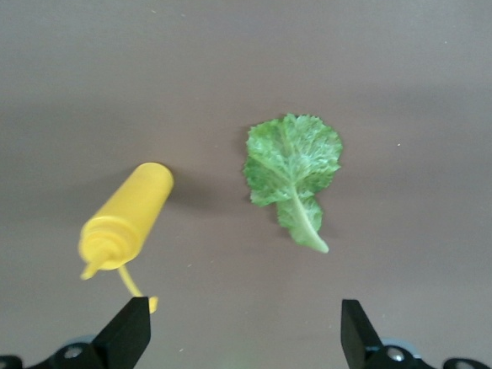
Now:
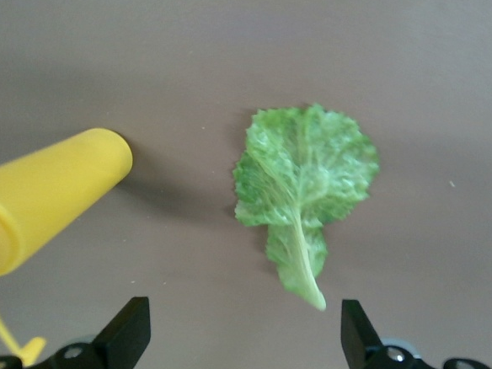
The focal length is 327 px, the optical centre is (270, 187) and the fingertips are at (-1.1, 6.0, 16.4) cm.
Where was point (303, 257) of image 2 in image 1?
[304, 219]
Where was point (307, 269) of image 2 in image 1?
[309, 226]
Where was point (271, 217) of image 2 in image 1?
[276, 196]
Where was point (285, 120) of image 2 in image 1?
[270, 128]
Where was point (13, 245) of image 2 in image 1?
[134, 239]
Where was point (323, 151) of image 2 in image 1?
[301, 143]
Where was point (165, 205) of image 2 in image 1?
[201, 205]
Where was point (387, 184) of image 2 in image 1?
[352, 154]
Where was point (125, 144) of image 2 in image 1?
[166, 169]
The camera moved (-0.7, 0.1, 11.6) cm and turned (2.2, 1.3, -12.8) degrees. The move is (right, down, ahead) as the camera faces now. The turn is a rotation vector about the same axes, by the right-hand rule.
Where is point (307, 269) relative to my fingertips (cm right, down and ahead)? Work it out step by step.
Match in image 1: (309, 226)
Lens distortion: small
Corrected for the turn = (309, 226) rotated by (-2.2, -1.3, 12.8) degrees = (291, 245)
Disparity in y = 245 - 269 = -24 px
Pixels from centre = 245 - 187 = 58 px
Depth = (focal length * move down - pixels from centre * move ahead) / disparity = (327 * 0.1 - 58 * 11.6) / (-24) = (32.7 - 672.8) / (-24) = -640.1 / (-24) = 26.7 cm
Right of the camera = (x - centre x) * depth / focal length = (307 - 270) * 26.7 / 327 = 3.0 cm
Down from the camera = (y - centre y) * depth / focal length = (269 - 187) * 26.7 / 327 = 6.7 cm
From the fingertips = (right, down, depth) - fingertips = (3.0, 6.7, 26.7) - (-1.1, 6.0, 16.4) = (4.1, 0.7, 10.3) cm
If I closed now, would that point be between the fingertips? no
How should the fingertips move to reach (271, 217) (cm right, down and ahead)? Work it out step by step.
Match in image 1: (276, 196)
Lens distortion: small
Corrected for the turn = (276, 196) rotated by (-2.2, -1.3, 12.8) degrees = (265, 209)
Disparity in y = 209 - 217 = -8 px, too small to triangulate
Estimated depth: about 26.9 cm
Right of the camera = (x - centre x) * depth / focal length = (271 - 270) * 26.9 / 327 = 0.1 cm
Down from the camera = (y - centre y) * depth / focal length = (217 - 187) * 26.9 / 327 = 2.5 cm
From the fingertips = (right, down, depth) - fingertips = (0.1, 2.5, 26.9) - (-1.1, 6.0, 16.4) = (1.2, -3.5, 10.5) cm
If I closed now, would that point be between the fingertips? no
